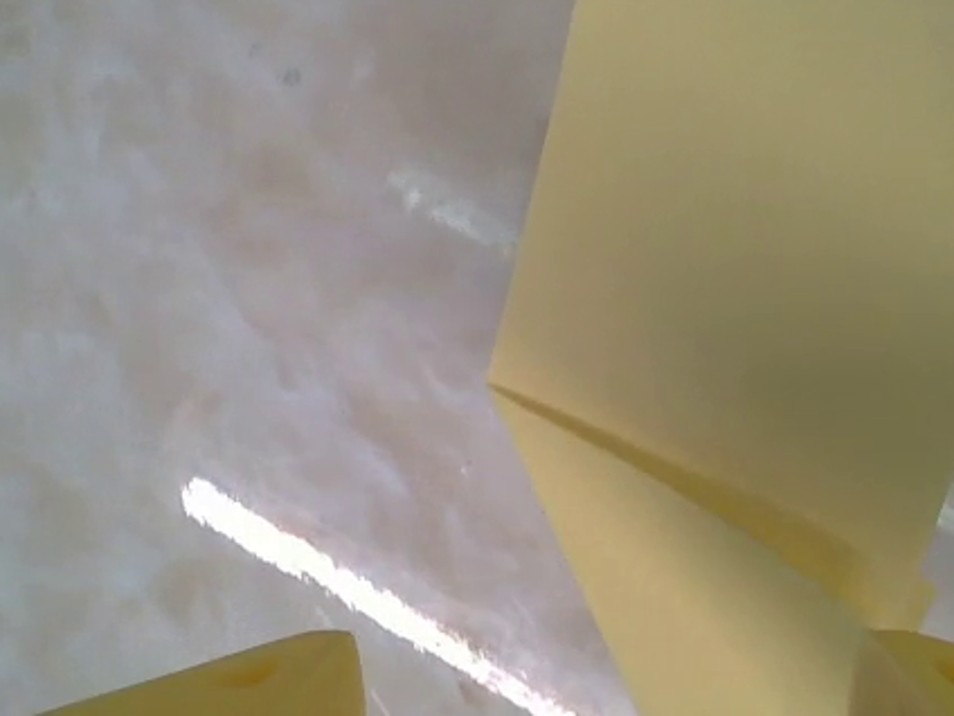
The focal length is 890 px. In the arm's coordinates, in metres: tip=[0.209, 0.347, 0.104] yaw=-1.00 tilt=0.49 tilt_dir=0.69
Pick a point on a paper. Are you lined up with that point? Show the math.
Paper: pixel (806, 158)
Where the gripper would land: (633, 522)
Error right in the image ≈ 0.036 m
Error up in the image ≈ 0.075 m
Image right, in the arm's axes = (cos(yaw), sin(yaw)) = (cos(-1.00), sin(-1.00)) = (0.540, -0.841)
Image up, in the arm's axes = (-sin(yaw), cos(yaw)) = (0.841, 0.540)
Move = error right × image right + error up × image up = 0.036 × (0.540, -0.841) + 0.075 × (0.841, 0.540) = (0.083, 0.010) m
Goal = tip + move = (0.209, 0.347) + (0.083, 0.010) = (0.292, 0.357) m
Length of the move = √(0.083² + 0.010²) = 0.084 m
Lined up (within 0.02 m)? 0.084 ≥ 0.02, so no
